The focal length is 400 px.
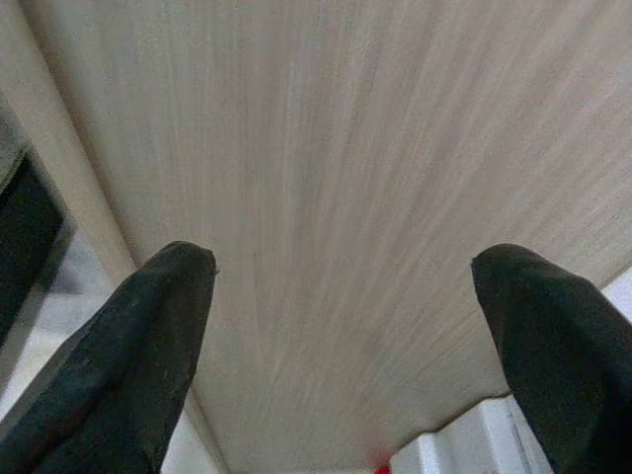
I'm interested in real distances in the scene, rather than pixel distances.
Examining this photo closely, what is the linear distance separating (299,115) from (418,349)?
19.8 centimetres

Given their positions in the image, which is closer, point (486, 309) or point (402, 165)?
point (486, 309)

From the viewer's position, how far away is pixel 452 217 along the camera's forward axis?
0.559 feet

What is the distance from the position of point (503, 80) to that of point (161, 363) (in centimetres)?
12.1

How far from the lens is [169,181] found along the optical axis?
14.9cm

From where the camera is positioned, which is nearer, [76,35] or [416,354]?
[76,35]

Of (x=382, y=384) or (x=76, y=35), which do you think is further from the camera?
(x=382, y=384)

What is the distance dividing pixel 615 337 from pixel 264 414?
345 millimetres

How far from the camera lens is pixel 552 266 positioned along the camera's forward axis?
0.266ft

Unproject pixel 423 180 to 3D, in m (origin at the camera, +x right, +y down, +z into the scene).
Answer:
(0.041, -0.021, 0.153)

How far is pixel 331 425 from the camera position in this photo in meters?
0.398

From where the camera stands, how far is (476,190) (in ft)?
0.519

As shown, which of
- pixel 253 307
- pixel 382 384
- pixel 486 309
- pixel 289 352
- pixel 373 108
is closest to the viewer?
pixel 486 309

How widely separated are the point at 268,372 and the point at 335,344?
6.3 cm

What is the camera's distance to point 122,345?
2.38 inches

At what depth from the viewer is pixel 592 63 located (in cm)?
11.8

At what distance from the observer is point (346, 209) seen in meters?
0.165

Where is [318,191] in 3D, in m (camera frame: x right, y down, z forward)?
(0.001, -0.017, 0.156)

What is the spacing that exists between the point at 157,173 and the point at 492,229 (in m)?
0.140

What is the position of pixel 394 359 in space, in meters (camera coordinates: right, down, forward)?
(0.056, 0.089, 0.283)

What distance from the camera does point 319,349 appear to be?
265 mm

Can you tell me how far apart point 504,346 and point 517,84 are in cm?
8.1

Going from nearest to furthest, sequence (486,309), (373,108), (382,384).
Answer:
1. (486,309)
2. (373,108)
3. (382,384)
